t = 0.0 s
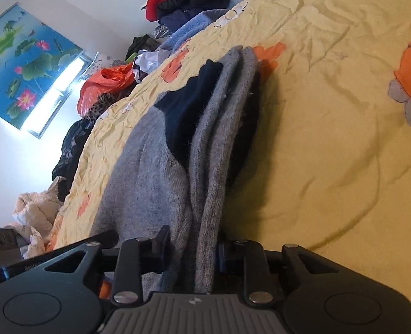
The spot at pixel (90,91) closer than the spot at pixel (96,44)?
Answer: yes
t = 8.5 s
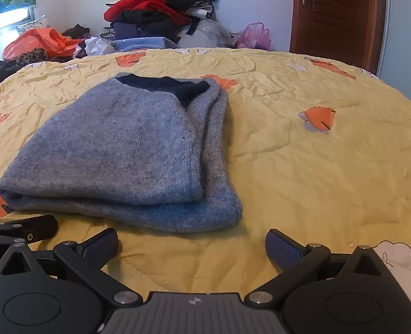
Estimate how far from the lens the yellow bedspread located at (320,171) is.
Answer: About 20 cm.
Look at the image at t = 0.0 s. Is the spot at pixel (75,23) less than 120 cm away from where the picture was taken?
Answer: no
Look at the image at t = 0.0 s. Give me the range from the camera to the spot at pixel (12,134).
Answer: It's 158 cm away.
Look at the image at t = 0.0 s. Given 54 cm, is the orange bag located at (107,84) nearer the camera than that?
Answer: no
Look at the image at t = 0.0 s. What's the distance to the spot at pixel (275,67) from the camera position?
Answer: 21 cm.
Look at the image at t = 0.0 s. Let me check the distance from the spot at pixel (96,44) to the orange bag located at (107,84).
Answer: Somewhere around 198 cm.
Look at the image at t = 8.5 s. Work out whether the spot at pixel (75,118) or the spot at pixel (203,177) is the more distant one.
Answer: That would be the spot at pixel (75,118).
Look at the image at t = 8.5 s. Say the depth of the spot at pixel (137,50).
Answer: The spot at pixel (137,50) sits about 69 cm away.
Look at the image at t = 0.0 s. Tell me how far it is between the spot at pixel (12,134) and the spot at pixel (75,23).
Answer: I'd say 160 cm.
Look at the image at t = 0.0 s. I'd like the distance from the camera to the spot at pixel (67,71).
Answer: I'd estimate 204 cm.
